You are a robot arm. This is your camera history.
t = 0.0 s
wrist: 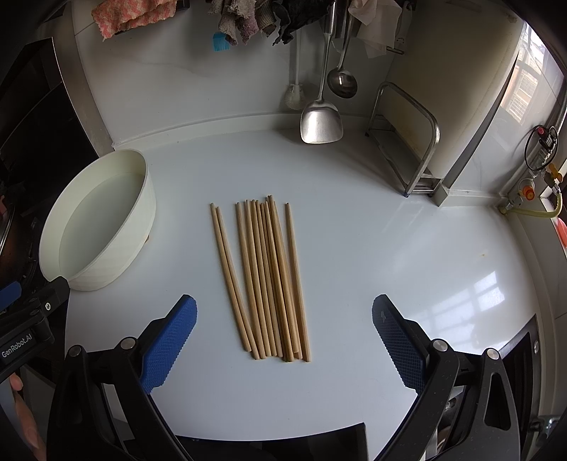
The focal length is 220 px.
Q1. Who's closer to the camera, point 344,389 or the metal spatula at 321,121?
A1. point 344,389

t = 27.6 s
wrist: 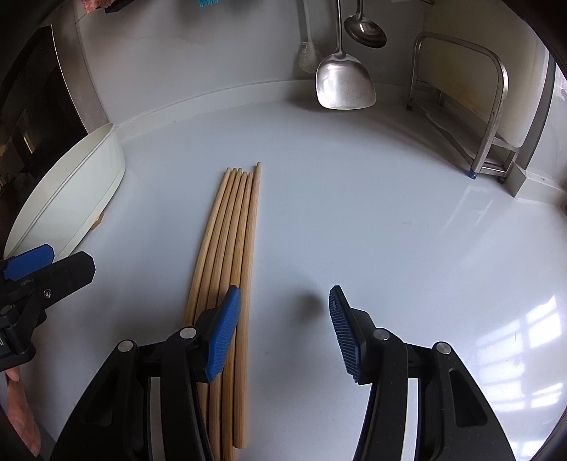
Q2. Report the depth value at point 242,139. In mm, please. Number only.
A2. 263

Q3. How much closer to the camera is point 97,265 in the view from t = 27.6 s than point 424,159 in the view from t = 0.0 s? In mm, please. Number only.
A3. 129

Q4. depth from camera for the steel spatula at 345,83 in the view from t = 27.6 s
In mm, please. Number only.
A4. 252

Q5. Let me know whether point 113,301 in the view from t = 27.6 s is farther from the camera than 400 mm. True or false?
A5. False

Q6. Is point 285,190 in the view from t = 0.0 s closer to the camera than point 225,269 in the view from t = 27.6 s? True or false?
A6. False

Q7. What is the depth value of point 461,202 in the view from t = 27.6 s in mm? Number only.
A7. 167

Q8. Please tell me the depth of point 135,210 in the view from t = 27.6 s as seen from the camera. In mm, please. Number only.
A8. 206

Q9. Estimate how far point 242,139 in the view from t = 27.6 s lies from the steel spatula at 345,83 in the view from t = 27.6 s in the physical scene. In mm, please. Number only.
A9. 177

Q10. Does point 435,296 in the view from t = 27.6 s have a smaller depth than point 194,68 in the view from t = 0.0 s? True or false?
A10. True

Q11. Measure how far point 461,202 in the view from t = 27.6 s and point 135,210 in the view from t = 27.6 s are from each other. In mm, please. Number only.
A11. 354

